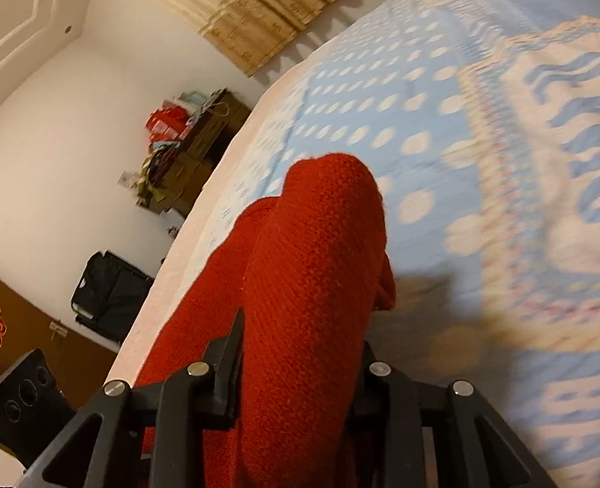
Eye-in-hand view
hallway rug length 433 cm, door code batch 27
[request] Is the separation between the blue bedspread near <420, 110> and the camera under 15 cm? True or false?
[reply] False
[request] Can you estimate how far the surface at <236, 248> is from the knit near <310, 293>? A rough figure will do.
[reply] The straight-line distance between the knit near <310, 293> and the surface at <236, 248> is 13 cm.
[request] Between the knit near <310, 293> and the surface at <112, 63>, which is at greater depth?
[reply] In this photo, of the knit near <310, 293> and the surface at <112, 63>, the more distant one is the surface at <112, 63>.
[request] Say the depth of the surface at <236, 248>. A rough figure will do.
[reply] From the lens, the surface at <236, 248> is about 20 cm away.
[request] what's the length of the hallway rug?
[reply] The hallway rug is 433 cm long.
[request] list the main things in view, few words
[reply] red cloth, black gripper, patterned bedspread, cluttered cabinet, black bag, curtain
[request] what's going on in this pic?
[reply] A black gripper is at a bunched-up red cloth over a patterned bed, with a cluttered cabinet and a black bag in the tilted background.
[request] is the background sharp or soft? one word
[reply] Soft
